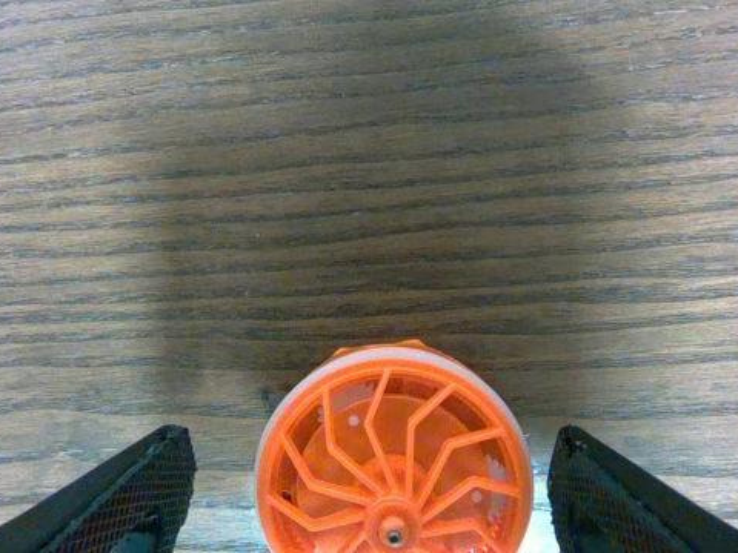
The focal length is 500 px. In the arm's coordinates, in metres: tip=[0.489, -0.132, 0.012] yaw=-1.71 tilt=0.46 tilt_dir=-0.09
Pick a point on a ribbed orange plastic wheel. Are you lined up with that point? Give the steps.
Ribbed orange plastic wheel: pixel (395, 446)
Going straight down, the gripper lands at: (357, 453)
Error right in the picture ≈ 0.007 m
Error up in the picture ≈ 0.004 m
Picture right, in the arm's axes = (cos(yaw), sin(yaw)) = (cos(-1.71), sin(-1.71)) = (-0.139, -0.990)
Picture up, in the arm's axes = (-sin(yaw), cos(yaw)) = (0.990, -0.139)
Move = error right * picture right + error up * picture up = 0.007 * (-0.139, -0.990) + 0.004 * (0.990, -0.139) = (0.003, -0.007) m
Target = tip + move = (0.489, -0.132) + (0.003, -0.007) = (0.492, -0.139) m
Length of the move = sqrt(0.003^2 + (-0.007)^2) = 0.008 m
Lined up (within 0.02 m)? 0.008 < 0.02, so yes
